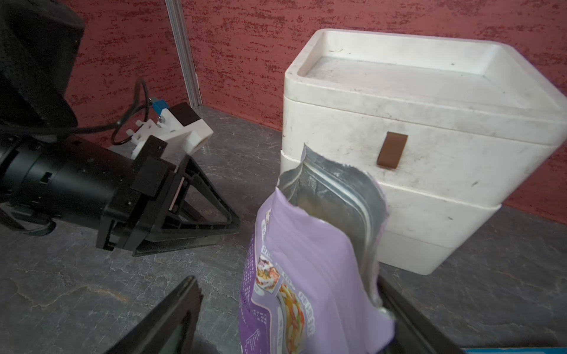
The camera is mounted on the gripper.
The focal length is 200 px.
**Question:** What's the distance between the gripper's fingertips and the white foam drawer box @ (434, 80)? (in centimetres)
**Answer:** 31.3 centimeters

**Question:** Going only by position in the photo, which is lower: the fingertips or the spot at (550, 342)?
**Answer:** the spot at (550, 342)

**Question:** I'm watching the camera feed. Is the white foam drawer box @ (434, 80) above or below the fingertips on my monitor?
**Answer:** above

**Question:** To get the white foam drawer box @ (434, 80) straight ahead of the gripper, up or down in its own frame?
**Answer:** up

